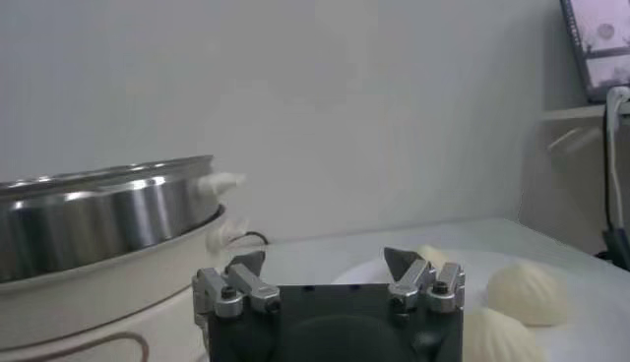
[request] how about the surface at [173, 99], is it farther than 1 metre from the camera
Format: JSON
[reply] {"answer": false}
[request] Determine whether the surface at [413, 332] or the surface at [192, 127] is closer to the camera. Format: JSON
[reply] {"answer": "surface at [413, 332]"}
[request] Find the real distance, not the image one, between the surface at [413, 332] and the surface at [432, 190]. Answer in meters. Format: JSON
[reply] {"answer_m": 0.642}
[request] Is the surface at [286, 199] at a shallower depth than the surface at [353, 280]? Format: JSON
[reply] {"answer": false}
[request] Out of the surface at [327, 300] and the surface at [432, 190], which one is the farther away? Format: JSON
[reply] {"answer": "surface at [432, 190]"}
[request] Give the 3D distance separating the surface at [192, 127] and the surface at [173, 99]. Answer in meters. Format: JSON
[reply] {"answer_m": 0.064}
